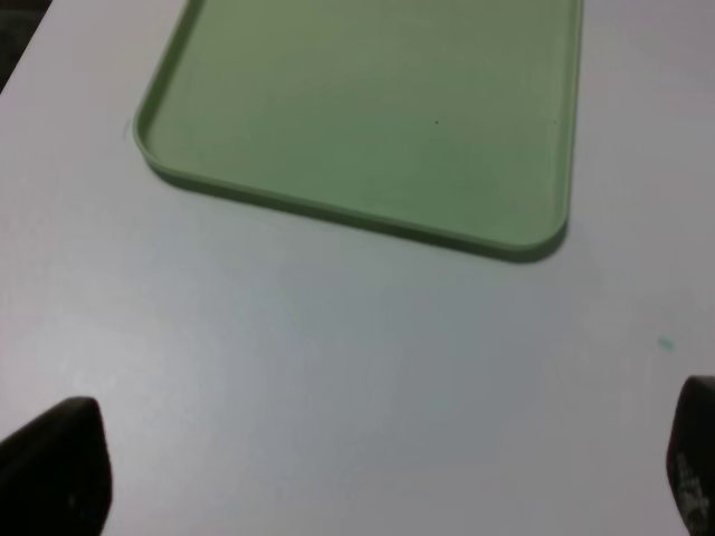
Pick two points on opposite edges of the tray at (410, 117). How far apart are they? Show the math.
Physical span ≈ 28.5 cm
Opposite edges: (134, 128), (573, 128)
Apparent span = 573 - 134 = 439 px
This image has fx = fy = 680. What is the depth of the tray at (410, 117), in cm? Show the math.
Depth = focal length * physical span / apparent span = 680 * 28.5 / 439 = 44.1 cm
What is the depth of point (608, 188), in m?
0.45
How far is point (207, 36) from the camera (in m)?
0.47
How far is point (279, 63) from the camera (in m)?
0.46
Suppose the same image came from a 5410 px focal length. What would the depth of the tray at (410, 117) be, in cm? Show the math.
Depth = focal length * physical span / apparent span = 5410 * 28.5 / 439 = 351.2 cm
